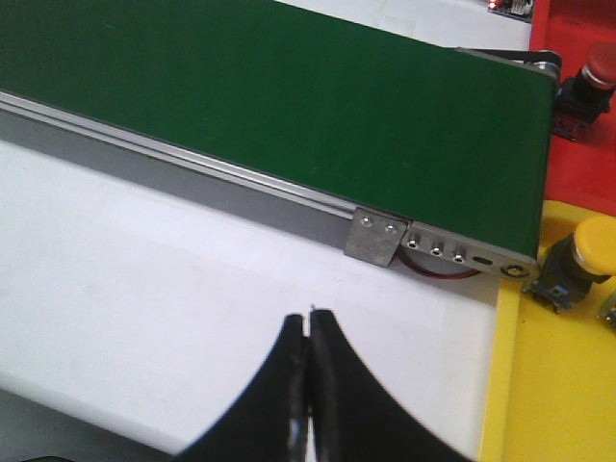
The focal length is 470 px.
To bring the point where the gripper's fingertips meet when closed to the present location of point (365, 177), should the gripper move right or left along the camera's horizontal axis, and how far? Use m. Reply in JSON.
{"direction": "right", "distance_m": 0.035}

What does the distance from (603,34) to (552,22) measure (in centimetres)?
5.1

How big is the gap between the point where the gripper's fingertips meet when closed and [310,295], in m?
0.220

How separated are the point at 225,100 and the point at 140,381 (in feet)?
0.625

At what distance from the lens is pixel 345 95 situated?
0.327 m

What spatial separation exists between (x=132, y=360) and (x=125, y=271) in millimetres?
62

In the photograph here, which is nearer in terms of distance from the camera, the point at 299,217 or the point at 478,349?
the point at 478,349

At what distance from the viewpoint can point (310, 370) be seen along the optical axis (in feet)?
0.289

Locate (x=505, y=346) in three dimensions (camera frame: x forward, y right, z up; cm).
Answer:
(29.8, 12.5, -7.9)

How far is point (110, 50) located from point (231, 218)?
0.145 m

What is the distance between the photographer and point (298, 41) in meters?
0.347

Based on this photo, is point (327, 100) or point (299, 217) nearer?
point (327, 100)

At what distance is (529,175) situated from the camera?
0.304 meters

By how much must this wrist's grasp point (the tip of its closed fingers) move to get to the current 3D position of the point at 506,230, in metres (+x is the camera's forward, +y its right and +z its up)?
(0.169, 0.118, 0.026)

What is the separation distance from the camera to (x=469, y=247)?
283 millimetres

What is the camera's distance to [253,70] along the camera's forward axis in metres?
0.333

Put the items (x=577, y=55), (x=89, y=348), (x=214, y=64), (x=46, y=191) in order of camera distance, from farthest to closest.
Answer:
(x=577, y=55)
(x=46, y=191)
(x=214, y=64)
(x=89, y=348)

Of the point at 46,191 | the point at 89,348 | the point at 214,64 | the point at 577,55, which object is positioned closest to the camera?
the point at 89,348

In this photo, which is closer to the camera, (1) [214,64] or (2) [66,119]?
(2) [66,119]

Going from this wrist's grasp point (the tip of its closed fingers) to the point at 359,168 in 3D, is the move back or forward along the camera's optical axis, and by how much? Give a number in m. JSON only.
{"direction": "forward", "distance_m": 0.184}

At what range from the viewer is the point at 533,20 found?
1.422 feet

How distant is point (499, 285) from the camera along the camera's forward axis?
0.312 m

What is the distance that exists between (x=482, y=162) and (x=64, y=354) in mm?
296

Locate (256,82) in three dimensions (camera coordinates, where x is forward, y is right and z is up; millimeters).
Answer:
(328, -34, 95)

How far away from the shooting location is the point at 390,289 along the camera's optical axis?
0.340 metres

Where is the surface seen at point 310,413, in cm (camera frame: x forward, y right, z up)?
(9.2, 0.1, -3.7)

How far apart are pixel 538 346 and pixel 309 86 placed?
0.237 m
